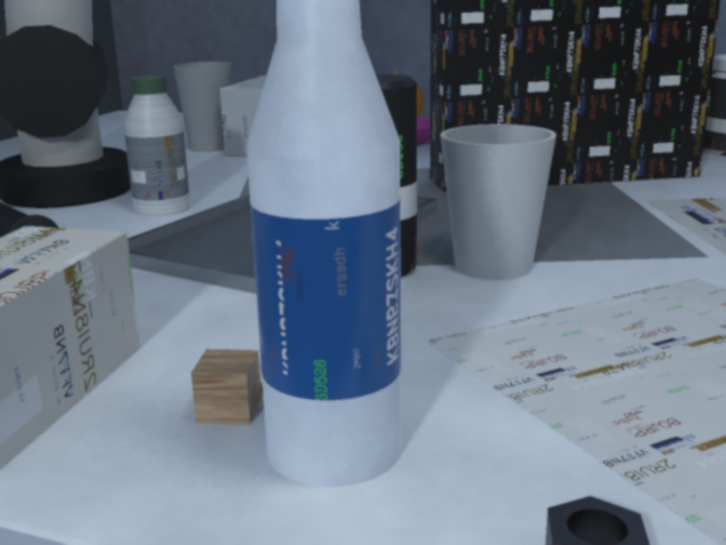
Find the distance between the bottle near (156, 150) and the camera. (in centimetres) 73.0 cm
I'm trying to figure out if the spot at pixel (65, 185) or the cup near (496, 196) is closer to the camera. Which? the cup near (496, 196)
Need the farther of the spot at pixel (107, 397) and the spot at pixel (486, 477) from the camera. the spot at pixel (107, 397)
Which of the spot at pixel (514, 357) and the spot at pixel (178, 176) is at the front, depth-wise? the spot at pixel (514, 357)
